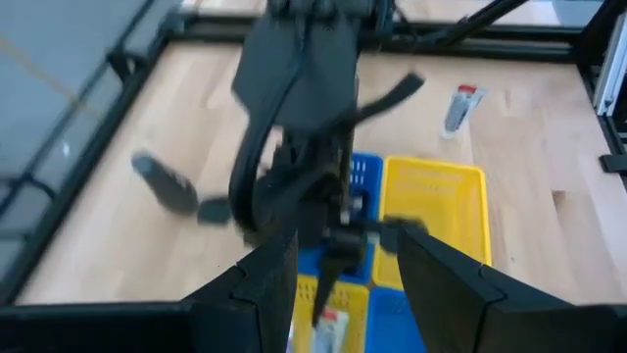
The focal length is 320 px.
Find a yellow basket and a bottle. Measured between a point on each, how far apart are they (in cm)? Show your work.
Yellow basket: at (434, 190), depth ~ 39.6 cm
Bottle: at (172, 187), depth ~ 35.5 cm
Gap in the image plane ~ 30.8 cm
Depth gap = 39.6 - 35.5 = 4.1 cm
Straight-line distance = sqrt(gap in the image plane**2 + depth gap**2) = sqrt(30.8**2 + 4.1**2) = 31.1 cm
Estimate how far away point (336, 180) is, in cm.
21.5
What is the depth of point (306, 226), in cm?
18.9
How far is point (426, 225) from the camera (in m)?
0.39
